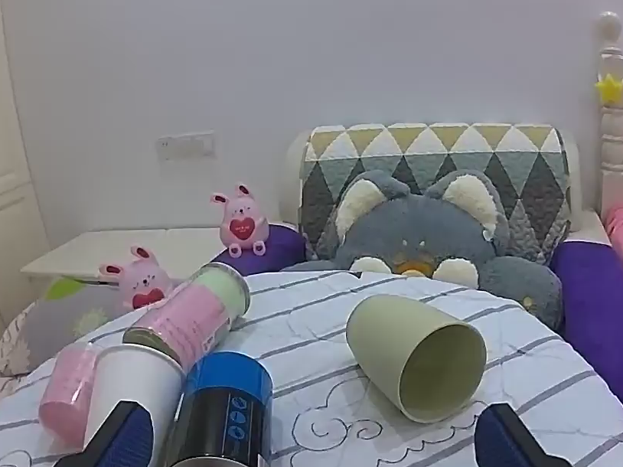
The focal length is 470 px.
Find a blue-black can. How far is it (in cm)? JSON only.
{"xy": [222, 442], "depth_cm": 25.8}
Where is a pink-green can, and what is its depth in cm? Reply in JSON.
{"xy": [191, 320], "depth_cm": 41.8}
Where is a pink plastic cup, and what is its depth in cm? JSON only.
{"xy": [69, 393], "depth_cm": 33.1}
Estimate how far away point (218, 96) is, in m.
1.41
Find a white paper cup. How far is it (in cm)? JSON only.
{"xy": [126, 381], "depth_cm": 30.5}
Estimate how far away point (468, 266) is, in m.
0.92
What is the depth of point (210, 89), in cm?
140.3
